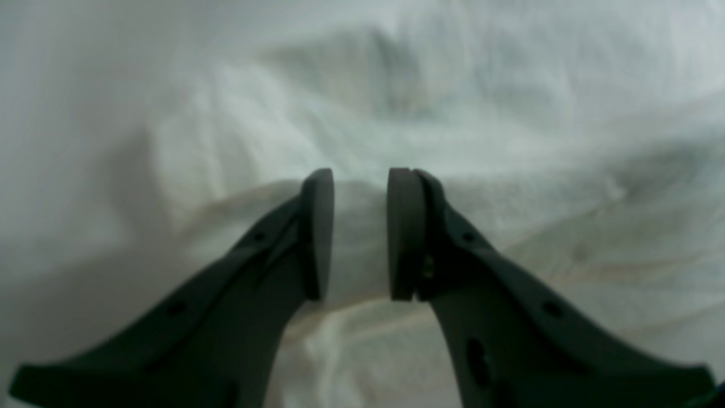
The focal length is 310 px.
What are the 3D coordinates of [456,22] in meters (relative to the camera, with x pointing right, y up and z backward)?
(0.040, 0.084, -0.140)

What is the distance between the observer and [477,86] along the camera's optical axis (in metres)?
0.14

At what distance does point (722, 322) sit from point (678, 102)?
0.11 meters

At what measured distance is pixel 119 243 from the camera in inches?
6.48

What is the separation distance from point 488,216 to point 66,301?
0.23 metres

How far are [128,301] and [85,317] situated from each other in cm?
3.0

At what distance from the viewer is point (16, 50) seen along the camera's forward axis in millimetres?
161

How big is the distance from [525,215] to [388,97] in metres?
0.09

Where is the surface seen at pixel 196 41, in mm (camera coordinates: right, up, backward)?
(-86, 82, -152)

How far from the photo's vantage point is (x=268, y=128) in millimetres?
152

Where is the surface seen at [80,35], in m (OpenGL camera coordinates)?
(-0.151, 0.089, -0.157)

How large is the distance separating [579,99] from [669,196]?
0.200 feet

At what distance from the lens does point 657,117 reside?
137 millimetres

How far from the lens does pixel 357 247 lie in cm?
15.3

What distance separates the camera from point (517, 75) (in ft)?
0.46

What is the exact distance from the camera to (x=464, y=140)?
0.15m

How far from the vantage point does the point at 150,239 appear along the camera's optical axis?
16.3 cm

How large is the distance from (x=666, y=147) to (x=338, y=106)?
15.0cm
